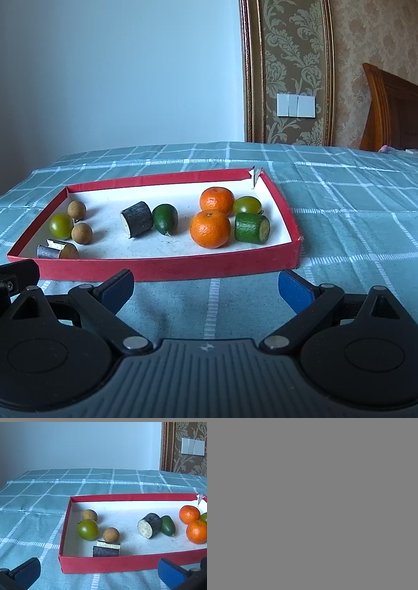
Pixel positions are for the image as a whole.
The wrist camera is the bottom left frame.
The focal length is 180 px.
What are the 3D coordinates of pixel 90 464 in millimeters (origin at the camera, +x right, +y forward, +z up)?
(-66, 885, 209)

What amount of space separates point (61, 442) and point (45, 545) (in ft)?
2.17

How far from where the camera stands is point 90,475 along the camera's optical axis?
61.5 cm

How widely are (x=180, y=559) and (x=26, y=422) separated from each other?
0.85 metres

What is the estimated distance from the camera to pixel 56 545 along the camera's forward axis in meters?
0.28

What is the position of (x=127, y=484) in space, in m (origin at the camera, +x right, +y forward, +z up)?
(0.071, 0.533, 0.065)

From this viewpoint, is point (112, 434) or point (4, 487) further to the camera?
point (112, 434)

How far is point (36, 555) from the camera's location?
0.839 feet

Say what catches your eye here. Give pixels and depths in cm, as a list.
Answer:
- small green fruit (167, 525): 28.9 cm
- red tray (129, 563): 21.4 cm

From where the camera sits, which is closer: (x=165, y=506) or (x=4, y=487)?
(x=165, y=506)

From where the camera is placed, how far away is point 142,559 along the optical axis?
0.698ft

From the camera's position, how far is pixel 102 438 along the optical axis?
33.06 inches

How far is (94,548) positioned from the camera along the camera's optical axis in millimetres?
221

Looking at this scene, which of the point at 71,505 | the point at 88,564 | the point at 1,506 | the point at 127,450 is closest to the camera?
the point at 88,564

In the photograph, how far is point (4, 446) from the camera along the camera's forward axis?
761 mm

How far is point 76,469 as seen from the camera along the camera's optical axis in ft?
2.28

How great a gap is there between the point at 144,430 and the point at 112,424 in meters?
0.17

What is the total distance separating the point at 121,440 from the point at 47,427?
1.225 ft
